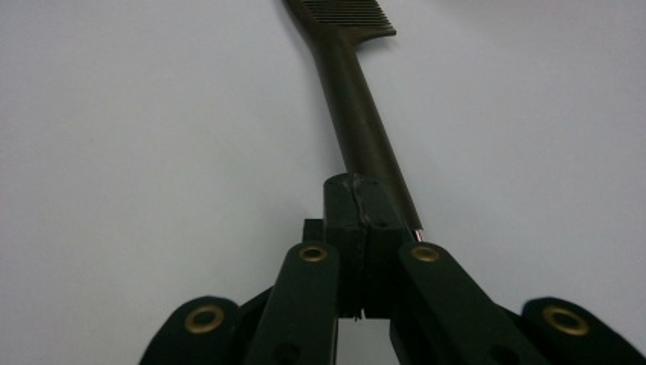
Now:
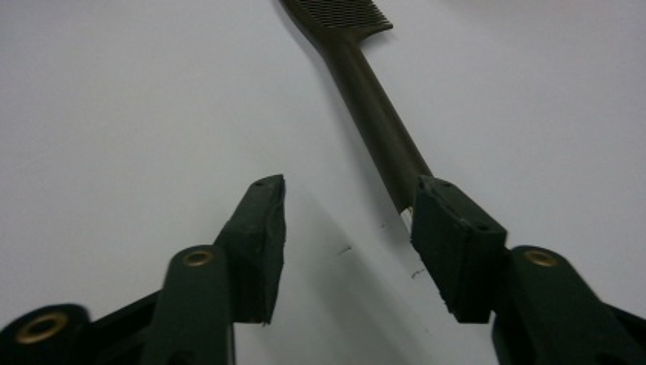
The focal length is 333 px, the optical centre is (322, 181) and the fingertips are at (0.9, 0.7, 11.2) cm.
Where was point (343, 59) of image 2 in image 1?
[333, 60]
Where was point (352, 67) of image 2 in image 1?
[341, 69]
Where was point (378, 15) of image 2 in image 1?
[382, 19]
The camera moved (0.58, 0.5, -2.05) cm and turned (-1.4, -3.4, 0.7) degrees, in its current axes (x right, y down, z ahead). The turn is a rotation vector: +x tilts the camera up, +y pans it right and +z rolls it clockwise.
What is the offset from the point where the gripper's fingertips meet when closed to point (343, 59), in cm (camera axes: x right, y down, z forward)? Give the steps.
Match in image 1: (333, 60)
Lens distortion: small
With the camera's turn undone = (333, 60) rotated by (1.4, 3.4, -0.7) degrees = (351, 50)
Shift in y = 50 − 59 = -9 px, too small to triangulate
Depth ≈ 16.4 cm
Right of the camera = (x − centre x) × depth / focal length = (343 − 322) × 16.4 / 333 = 1.0 cm
Down from the camera = (y − centre y) × depth / focal length = (59 − 181) × 16.4 / 333 = -6.0 cm
From the fingertips = (right, down, depth) − fingertips = (1.0, -6.0, 16.4) − (0.9, 0.7, 11.2) = (0.1, -6.7, 5.2) cm
Is that point where the fingertips would close? no
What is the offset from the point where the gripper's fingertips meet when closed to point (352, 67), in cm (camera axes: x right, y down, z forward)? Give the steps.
Match in image 1: (341, 69)
Lens distortion: small
With the camera's turn undone = (341, 69) rotated by (1.4, 3.4, -0.7) degrees = (360, 59)
Shift in x = 360 − 352 = 8 px, too small to triangulate
Depth ≈ 16.0 cm
Right of the camera = (x − centre x) × depth / focal length = (352 − 322) × 16.0 / 333 = 1.4 cm
Down from the camera = (y − centre y) × depth / focal length = (67 − 181) × 16.0 / 333 = -5.5 cm
From the fingertips = (right, down, depth) − fingertips = (1.4, -5.5, 16.0) − (0.9, 0.7, 11.2) = (0.5, -6.2, 4.8) cm
Is that point where the fingertips would close? no
